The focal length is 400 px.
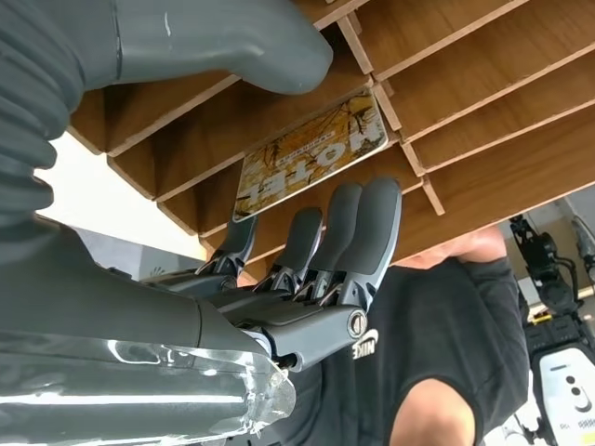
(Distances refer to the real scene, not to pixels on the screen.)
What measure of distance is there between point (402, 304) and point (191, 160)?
562mm

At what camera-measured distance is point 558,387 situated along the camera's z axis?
1293 millimetres

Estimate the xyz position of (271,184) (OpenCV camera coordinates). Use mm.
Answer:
(-9, -13, 134)

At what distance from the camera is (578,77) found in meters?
0.151

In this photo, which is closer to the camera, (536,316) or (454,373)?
(454,373)

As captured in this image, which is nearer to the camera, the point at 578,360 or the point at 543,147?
the point at 543,147

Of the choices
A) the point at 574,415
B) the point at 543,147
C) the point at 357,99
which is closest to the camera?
the point at 357,99

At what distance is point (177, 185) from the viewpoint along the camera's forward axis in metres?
0.168

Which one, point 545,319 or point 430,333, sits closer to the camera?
point 430,333

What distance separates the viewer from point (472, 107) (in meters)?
0.148

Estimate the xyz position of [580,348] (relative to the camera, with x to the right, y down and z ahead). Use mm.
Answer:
(981, 437, 1308)

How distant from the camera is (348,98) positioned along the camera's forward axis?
144 millimetres

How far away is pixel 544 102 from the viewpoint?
15.3 cm

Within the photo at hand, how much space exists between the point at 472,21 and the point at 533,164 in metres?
0.082

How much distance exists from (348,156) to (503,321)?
0.637 m

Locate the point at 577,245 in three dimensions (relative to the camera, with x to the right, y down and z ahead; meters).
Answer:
(1.146, 0.093, 1.552)

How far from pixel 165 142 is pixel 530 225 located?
1.816 meters

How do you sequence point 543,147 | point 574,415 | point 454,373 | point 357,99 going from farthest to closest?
point 574,415, point 454,373, point 543,147, point 357,99

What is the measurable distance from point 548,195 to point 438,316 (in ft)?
1.659

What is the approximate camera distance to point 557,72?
15.4 cm

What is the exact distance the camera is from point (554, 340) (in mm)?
1375

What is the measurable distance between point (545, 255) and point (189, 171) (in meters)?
1.713

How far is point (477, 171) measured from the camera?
0.618ft
